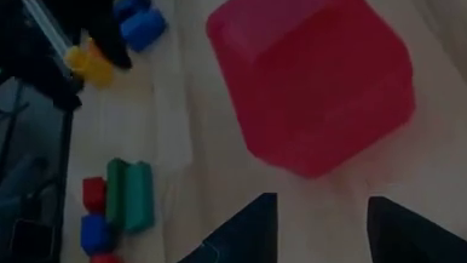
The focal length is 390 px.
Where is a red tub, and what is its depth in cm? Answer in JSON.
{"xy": [310, 59], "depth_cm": 37.9}
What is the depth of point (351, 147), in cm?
29.7
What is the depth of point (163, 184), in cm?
40.5
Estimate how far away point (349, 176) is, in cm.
30.8
